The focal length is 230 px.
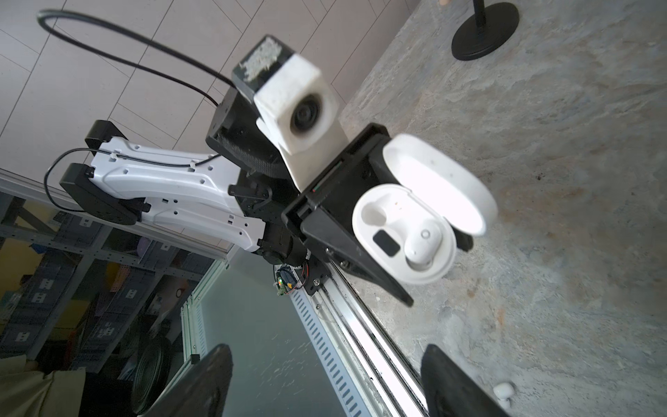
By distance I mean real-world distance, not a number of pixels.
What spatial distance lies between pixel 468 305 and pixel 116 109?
2.609 ft

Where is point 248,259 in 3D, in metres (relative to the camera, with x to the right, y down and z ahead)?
(-0.232, 0.100, 0.740)

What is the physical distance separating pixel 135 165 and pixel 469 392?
38.4 cm

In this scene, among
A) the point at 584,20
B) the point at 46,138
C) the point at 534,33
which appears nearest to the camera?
the point at 584,20

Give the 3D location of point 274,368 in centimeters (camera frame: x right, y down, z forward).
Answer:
(-10.4, 29.8, 52.1)

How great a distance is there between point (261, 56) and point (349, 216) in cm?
10.4

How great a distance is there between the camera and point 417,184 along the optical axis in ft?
0.398

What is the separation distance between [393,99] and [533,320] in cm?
51.2

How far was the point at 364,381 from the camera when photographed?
1.285ft

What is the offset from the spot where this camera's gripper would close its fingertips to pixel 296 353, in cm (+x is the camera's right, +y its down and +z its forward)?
(-5.2, 20.4, 40.5)

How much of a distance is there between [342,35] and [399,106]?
11.45 inches

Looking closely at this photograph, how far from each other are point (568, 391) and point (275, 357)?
18.82 inches

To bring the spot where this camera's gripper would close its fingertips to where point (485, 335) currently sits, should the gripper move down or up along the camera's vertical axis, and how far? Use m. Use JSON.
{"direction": "down", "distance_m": 0.091}

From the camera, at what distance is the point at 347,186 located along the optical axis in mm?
163

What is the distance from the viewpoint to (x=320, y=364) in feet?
1.490

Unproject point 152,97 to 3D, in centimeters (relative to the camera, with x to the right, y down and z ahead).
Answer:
(-39.7, -28.2, 55.1)

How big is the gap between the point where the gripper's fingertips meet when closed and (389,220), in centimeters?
7.8

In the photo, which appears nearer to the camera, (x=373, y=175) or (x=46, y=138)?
(x=373, y=175)

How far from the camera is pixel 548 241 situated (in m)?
0.313

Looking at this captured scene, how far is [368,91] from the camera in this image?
2.182 ft

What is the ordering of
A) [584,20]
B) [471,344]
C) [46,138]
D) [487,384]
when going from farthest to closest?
1. [46,138]
2. [584,20]
3. [471,344]
4. [487,384]

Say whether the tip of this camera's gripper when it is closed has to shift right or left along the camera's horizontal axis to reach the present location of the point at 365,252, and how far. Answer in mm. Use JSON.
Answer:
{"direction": "right", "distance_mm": 26}

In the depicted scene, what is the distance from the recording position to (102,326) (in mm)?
1955

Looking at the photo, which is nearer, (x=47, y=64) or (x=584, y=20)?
(x=584, y=20)

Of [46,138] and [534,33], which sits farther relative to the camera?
[46,138]

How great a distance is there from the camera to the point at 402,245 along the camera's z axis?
0.124 m

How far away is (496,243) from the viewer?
13.72 inches
